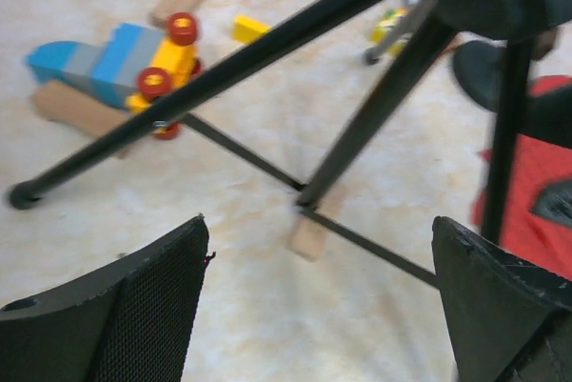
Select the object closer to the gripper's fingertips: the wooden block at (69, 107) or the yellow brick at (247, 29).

wooden block

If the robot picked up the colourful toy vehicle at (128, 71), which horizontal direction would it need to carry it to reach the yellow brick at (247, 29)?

right

